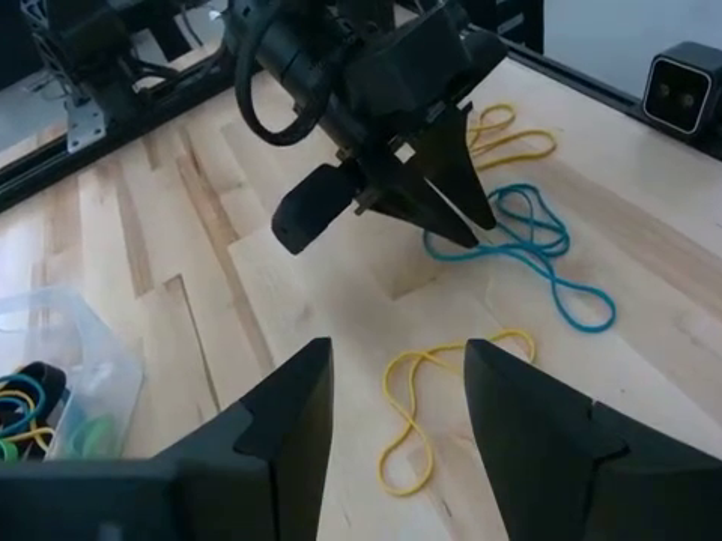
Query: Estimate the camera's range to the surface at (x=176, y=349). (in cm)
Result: about 35.4cm
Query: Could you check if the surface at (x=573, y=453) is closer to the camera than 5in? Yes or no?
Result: yes
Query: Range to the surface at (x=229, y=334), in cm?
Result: about 34.9cm
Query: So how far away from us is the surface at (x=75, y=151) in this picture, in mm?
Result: about 575mm
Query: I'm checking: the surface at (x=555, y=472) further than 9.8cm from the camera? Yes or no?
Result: no
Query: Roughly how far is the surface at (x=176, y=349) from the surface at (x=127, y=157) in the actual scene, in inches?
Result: about 12.7in
